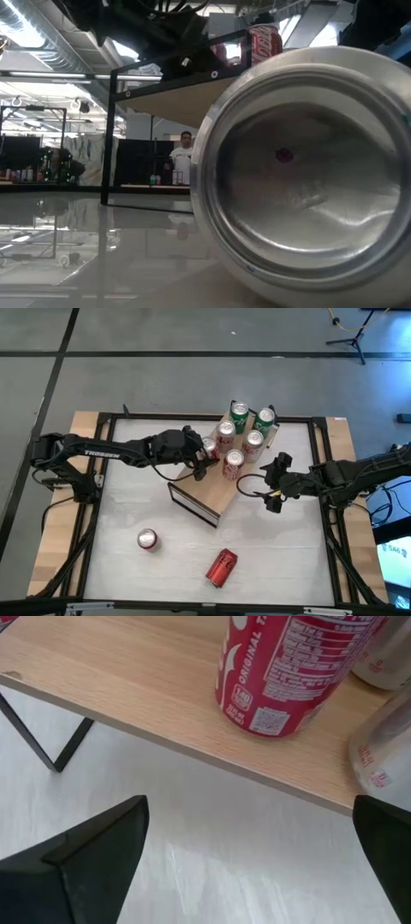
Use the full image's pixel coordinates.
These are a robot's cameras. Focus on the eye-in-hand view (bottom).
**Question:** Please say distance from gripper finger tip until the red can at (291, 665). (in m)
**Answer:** The distance from the fingertips to the red can at (291, 665) is 0.065 meters.

